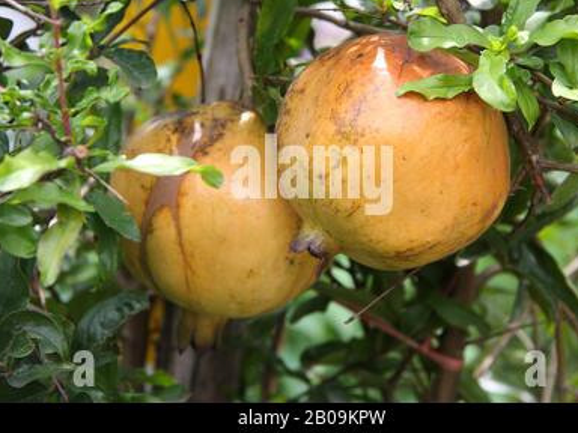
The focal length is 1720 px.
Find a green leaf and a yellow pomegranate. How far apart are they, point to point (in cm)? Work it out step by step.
Green leaf: at (161, 166), depth ≈ 64.9 cm
Yellow pomegranate: at (211, 226), depth ≈ 75.0 cm
Offset across the image ≈ 2.8 cm
Depth offset = 75.0 − 64.9 = 10.1 cm
Total distance = √(offset across the image² + depth offset²) = √(2.8² + 10.1²) = 10.5 cm
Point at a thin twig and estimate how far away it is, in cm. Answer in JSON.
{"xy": [411, 342], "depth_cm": 92.9}
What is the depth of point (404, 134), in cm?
68.6
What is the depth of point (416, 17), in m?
0.703
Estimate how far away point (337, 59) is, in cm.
71.8
